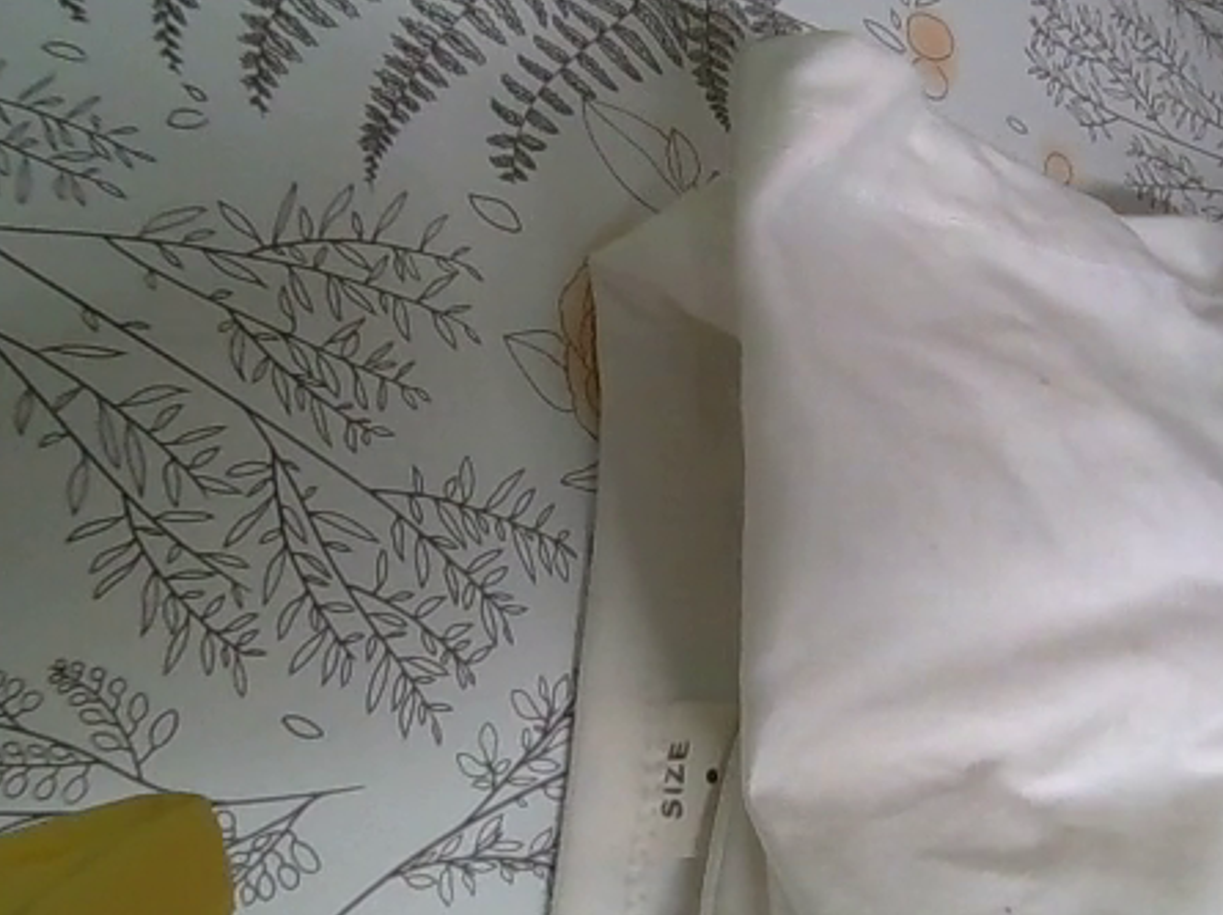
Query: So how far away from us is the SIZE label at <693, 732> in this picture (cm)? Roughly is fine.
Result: 18 centimetres.
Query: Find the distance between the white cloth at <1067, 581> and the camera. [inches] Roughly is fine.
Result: 7 inches.
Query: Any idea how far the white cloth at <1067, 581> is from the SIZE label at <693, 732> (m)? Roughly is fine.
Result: 0.07 metres.
